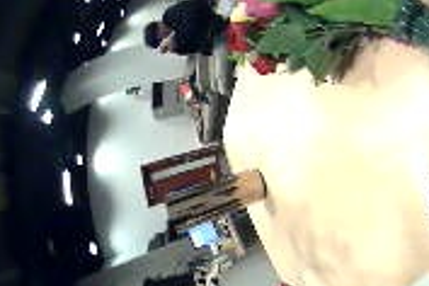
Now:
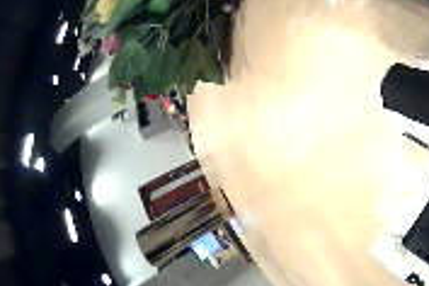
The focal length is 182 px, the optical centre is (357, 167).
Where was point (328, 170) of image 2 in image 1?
[418, 144]
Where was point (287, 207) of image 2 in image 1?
[363, 175]
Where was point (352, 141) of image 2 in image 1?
out of view
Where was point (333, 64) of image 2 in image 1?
out of view
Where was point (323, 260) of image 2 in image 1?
[381, 219]
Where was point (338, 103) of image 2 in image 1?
out of view
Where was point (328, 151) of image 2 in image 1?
[422, 133]
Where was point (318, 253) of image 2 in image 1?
[379, 212]
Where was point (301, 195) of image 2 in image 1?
[386, 163]
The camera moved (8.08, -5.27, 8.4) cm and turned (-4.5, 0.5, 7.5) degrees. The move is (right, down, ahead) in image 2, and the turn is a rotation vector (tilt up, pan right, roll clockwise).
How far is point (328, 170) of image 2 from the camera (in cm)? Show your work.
In image 1: (418, 144)
Lens distortion: small
With the camera's turn undone = (418, 144) rotated by (4.5, -0.5, -7.5) degrees = (413, 122)
Shift in x = 413 - 328 = 85 px
Pixels from centre = 413 - 357 = 56 px
Depth = (focal length · move right - pixels from centre · move ahead) / shift = (182 · 8.08 - 56 · 8.4) / 85 = (1470.56 - 470.4) / 85 = 1000.16 / 85 = 11.8 cm
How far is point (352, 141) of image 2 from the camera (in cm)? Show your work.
In image 1: out of view, so can't triangulate
Estimated depth ≈ 9.3 cm
